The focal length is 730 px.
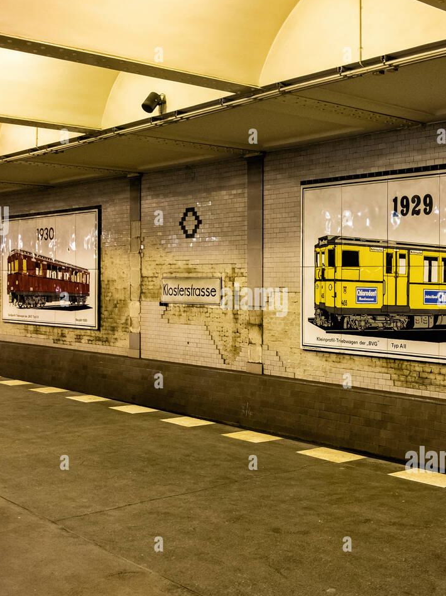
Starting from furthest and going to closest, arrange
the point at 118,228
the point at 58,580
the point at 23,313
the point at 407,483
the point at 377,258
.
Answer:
1. the point at 23,313
2. the point at 118,228
3. the point at 377,258
4. the point at 407,483
5. the point at 58,580

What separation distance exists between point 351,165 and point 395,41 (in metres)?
3.08

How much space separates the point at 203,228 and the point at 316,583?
24.9 feet

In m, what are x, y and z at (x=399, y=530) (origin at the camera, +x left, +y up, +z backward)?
(-1.48, -1.95, -5.95)

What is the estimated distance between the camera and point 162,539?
18.8 feet

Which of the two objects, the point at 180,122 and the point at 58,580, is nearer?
the point at 58,580

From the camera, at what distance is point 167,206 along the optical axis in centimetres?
1245

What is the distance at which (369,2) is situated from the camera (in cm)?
656

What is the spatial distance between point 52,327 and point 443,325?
9.34 meters

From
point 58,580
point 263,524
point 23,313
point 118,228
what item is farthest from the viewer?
point 23,313

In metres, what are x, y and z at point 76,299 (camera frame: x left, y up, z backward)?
(2.91, -0.04, -14.62)

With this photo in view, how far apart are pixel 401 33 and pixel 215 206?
5.48 meters

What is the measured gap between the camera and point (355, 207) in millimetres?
9277

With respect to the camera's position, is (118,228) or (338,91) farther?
(118,228)

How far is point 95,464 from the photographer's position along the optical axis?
27.0 feet

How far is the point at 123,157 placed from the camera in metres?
11.5

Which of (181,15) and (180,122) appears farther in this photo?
(180,122)

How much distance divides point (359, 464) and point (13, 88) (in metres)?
6.23

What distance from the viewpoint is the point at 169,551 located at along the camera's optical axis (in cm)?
547

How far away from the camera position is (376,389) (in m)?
9.05

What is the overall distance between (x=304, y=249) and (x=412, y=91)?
10.5 ft

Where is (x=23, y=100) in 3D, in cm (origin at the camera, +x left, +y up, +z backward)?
(248, 246, -927)

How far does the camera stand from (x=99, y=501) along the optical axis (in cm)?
680
